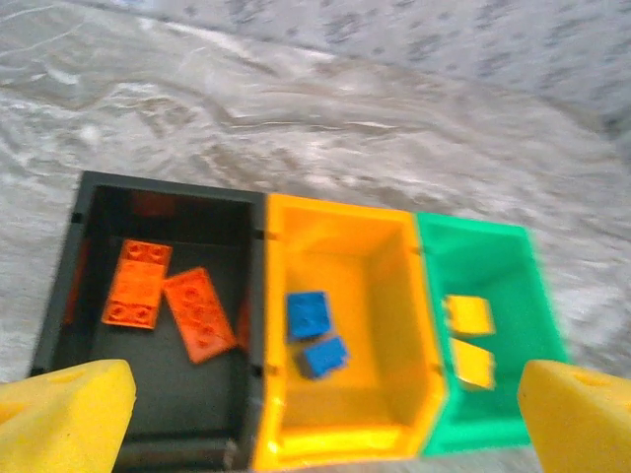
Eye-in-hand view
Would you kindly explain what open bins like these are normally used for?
They are normally used for storing and sorting small items.
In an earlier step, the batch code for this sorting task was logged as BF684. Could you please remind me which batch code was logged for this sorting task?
The batch code logged for this sorting task was BF684.
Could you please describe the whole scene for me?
Three open bins, black, yellow-orange and green, stand side by side on a grey, marble-patterned surface. They hold red-orange, blue and yellow blocks respectively. Two yellow gripper fingertips show at the lower left and lower right edges of the photo.
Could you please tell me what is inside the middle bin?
Two blue blocks are inside the middle bin.
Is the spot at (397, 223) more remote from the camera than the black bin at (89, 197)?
Yes.
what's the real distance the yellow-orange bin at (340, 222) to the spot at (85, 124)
They're about 24.7 cm apart.
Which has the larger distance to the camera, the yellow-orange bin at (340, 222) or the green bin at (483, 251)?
The green bin is more distant.
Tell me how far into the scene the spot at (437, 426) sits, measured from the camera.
Close to 27.0 cm.
